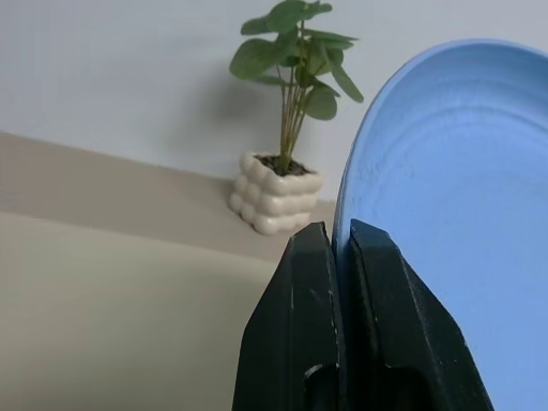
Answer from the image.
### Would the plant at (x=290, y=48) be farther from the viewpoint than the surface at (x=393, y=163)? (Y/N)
Y.

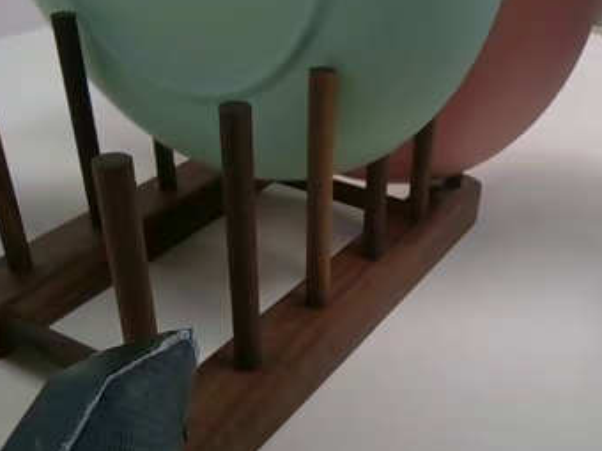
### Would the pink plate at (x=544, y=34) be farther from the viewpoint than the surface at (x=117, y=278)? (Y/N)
Y.

